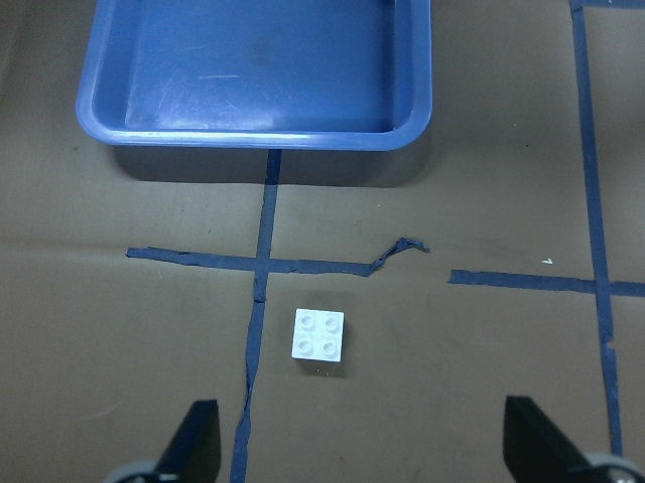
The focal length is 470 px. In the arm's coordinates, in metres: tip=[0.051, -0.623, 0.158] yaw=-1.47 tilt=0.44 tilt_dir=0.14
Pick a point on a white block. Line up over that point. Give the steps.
White block: pixel (318, 327)
Spot straight below the gripper: (350, 405)
Offset right in the picture ≈ -0.019 m
Offset up in the picture ≈ 0.048 m
Picture right, in the arm's axes = (cos(yaw), sin(yaw)) = (cos(-1.47), sin(-1.47)) = (0.101, -0.995)
Picture up, in the arm's axes = (-sin(yaw), cos(yaw)) = (0.995, 0.101)
Move = offset right × picture right + offset up × picture up = -0.019 × (0.101, -0.995) + 0.048 × (0.995, 0.101) = (0.046, 0.024) m
Target = tip + move = (0.051, -0.623) + (0.046, 0.024) = (0.097, -0.599) m
Length of the move = √(0.046² + 0.024²) = 0.052 m
Lined up already (within 0.02 m)? 0.052 ≥ 0.02, so no
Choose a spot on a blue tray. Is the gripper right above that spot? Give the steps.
Blue tray: pixel (309, 74)
Spot straight below the gripper: (350, 405)
Offset right in the picture ≈ -0.024 m
Offset up in the picture ≈ 0.253 m
Picture right, in the arm's axes = (cos(yaw), sin(yaw)) = (cos(-1.47), sin(-1.47)) = (0.101, -0.995)
Picture up, in the arm's axes = (-sin(yaw), cos(yaw)) = (0.995, 0.101)
Move = offset right × picture right + offset up × picture up = -0.024 × (0.101, -0.995) + 0.253 × (0.995, 0.101) = (0.249, 0.049) m
Target = tip + move = (0.051, -0.623) + (0.249, 0.049) = (0.300, -0.574) m
Length of the move = √(0.249² + 0.049²) = 0.254 m
Lined up (within 0.02 m)? 0.254 ≥ 0.02, so no
